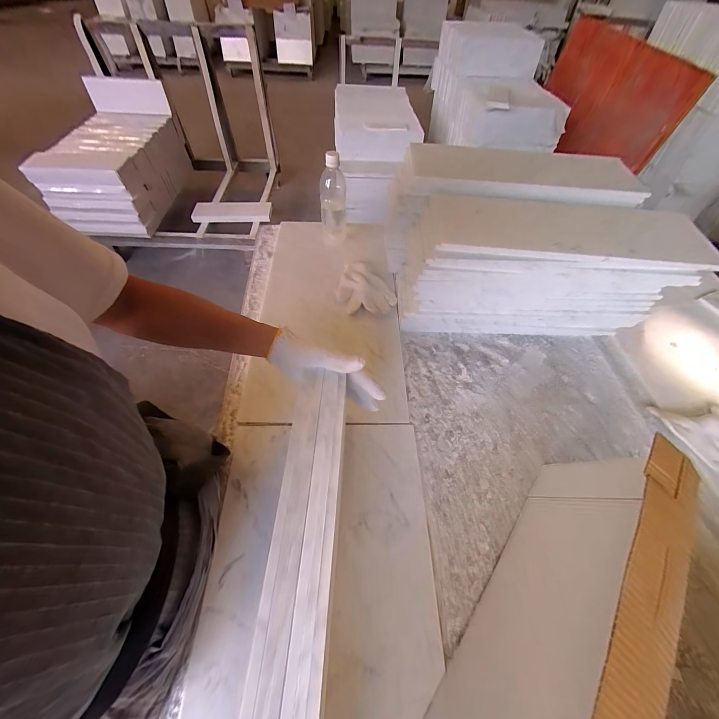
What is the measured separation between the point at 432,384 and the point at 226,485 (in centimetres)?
40.0

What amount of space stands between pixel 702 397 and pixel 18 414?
94.0 cm

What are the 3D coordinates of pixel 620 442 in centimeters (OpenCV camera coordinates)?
(45.8, 14.5, 54.0)

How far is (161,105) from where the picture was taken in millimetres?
2069

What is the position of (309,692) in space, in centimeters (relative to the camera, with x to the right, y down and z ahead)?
(-4.1, 27.4, 25.3)

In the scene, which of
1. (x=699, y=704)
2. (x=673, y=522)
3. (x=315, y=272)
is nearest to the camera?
(x=673, y=522)

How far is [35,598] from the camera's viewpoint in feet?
0.510

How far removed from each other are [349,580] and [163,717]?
0.245m

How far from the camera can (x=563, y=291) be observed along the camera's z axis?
0.545m

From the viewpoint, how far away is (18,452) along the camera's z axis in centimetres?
15.9

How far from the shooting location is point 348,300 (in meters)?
0.699

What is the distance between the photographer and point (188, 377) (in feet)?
4.702

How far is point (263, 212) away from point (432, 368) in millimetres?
1912

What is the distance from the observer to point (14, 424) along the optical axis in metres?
0.159

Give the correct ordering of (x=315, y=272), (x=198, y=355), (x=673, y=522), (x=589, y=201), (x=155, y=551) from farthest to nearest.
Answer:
(x=198, y=355)
(x=315, y=272)
(x=589, y=201)
(x=673, y=522)
(x=155, y=551)

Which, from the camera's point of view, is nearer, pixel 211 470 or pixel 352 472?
pixel 211 470

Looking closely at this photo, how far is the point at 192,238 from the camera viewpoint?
1923 mm

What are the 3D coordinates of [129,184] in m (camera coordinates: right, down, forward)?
(-1.297, -0.990, 1.736)

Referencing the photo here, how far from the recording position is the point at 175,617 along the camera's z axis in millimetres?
303

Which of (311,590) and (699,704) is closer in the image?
(311,590)

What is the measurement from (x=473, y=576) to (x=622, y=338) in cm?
58.8

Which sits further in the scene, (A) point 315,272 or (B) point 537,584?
(A) point 315,272

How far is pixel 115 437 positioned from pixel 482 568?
476 mm
